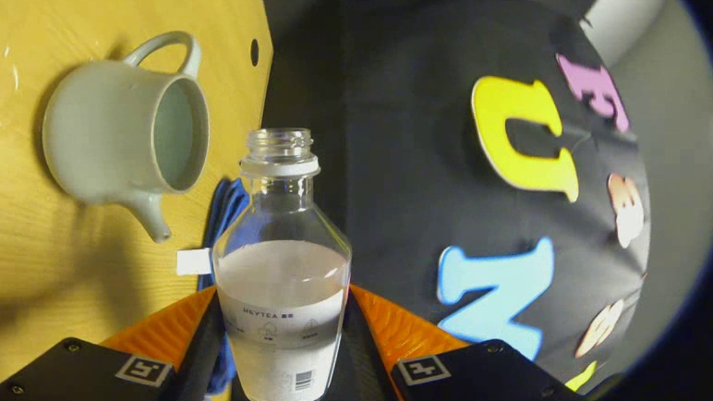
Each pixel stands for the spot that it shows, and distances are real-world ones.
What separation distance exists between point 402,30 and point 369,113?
0.831 ft

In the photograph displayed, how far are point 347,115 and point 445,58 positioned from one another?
27.0 centimetres

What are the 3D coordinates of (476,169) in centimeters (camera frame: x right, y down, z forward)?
(22.4, -5.6, 51.1)

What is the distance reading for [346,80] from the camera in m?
0.525

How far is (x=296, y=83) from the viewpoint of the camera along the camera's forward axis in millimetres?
523

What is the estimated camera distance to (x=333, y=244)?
0.115m

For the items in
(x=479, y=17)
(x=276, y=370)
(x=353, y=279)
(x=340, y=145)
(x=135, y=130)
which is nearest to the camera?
(x=135, y=130)

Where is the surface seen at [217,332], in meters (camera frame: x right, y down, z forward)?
(-0.056, 0.069, 0.108)

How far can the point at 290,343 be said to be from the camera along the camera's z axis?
0.104 m

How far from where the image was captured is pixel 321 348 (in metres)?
0.116

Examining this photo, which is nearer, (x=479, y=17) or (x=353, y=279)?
(x=353, y=279)

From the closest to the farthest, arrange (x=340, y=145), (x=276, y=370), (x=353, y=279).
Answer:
(x=276, y=370)
(x=353, y=279)
(x=340, y=145)

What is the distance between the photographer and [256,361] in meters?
0.111

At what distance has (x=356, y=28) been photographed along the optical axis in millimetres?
531

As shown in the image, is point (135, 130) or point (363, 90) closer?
point (135, 130)

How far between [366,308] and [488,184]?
0.459 meters

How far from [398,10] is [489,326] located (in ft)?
2.496

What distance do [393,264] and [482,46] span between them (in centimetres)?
57.7

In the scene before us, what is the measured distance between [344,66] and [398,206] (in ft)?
1.061

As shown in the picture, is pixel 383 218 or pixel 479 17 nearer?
pixel 383 218

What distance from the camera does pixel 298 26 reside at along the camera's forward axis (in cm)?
51.2

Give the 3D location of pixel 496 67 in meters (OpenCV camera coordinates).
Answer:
(0.343, -0.318, 0.559)

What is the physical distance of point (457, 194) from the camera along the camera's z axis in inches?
19.50
